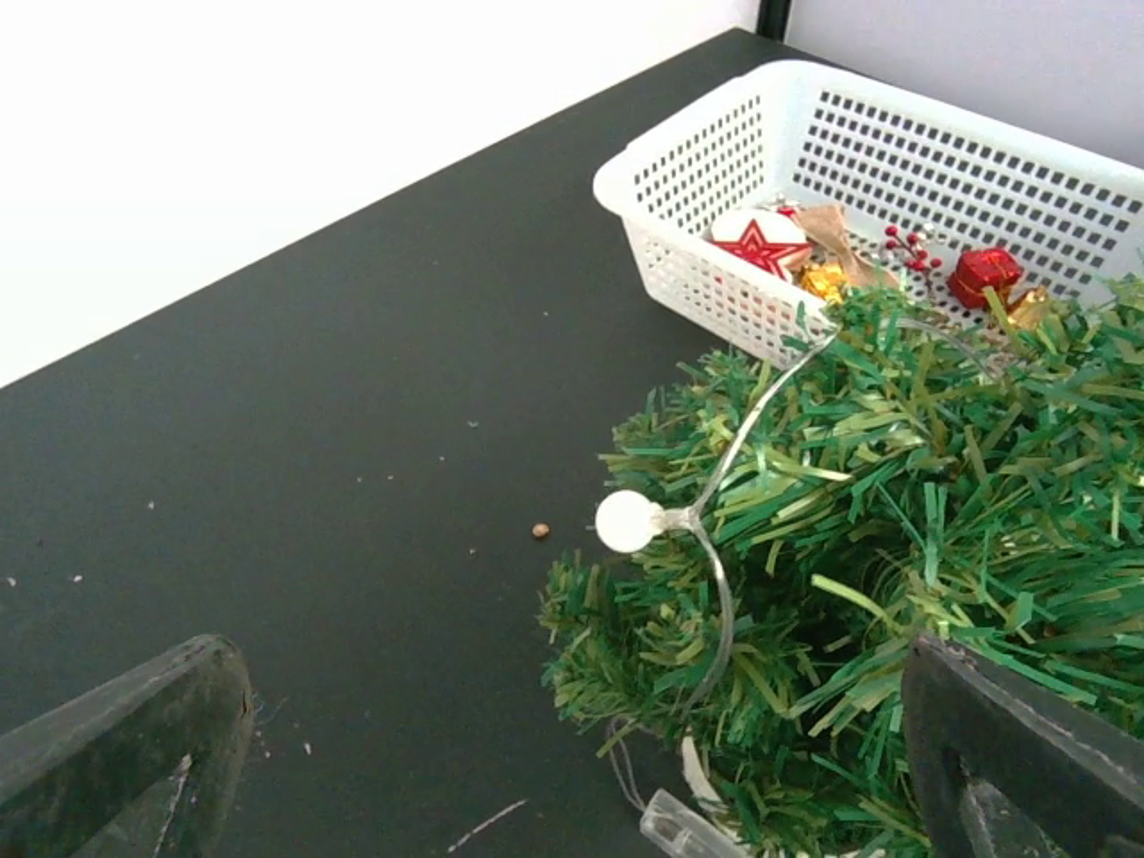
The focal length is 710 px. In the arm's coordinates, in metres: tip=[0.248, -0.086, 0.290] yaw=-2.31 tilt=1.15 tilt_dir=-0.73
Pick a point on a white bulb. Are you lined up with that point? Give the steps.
White bulb: pixel (630, 526)
Going straight down, the gripper lands: below the picture
Offset right in the picture ~ 0.011 m
Offset up in the picture ~ 0.061 m
Picture right, in the arm's axes = (cos(yaw), sin(yaw)) = (cos(-2.31), sin(-2.31)) = (-0.674, -0.739)
Picture up, in the arm's axes = (-sin(yaw), cos(yaw)) = (0.739, -0.674)
Move = offset right * picture right + offset up * picture up = 0.011 * (-0.674, -0.739) + 0.061 * (0.739, -0.674) = (0.038, -0.049) m
Goal = tip + move = (0.248, -0.086) + (0.038, -0.049) = (0.286, -0.135) m
Distance to move = sqrt(0.038**2 + (-0.049)**2) = 0.062 m
Lined up (within 0.02 m)? 0.062 >= 0.02, so no
